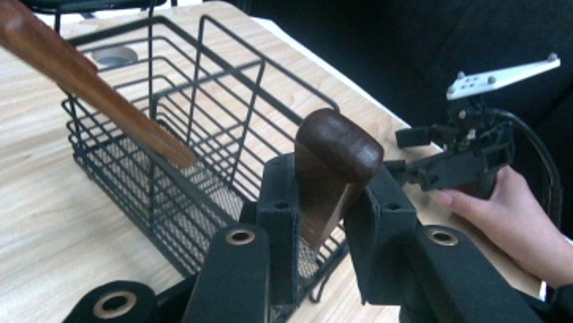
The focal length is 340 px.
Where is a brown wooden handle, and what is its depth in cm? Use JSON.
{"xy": [8, 21], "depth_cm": 9.0}
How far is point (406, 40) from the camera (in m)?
1.174
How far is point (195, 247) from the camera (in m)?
0.266
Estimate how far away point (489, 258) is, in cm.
34.9
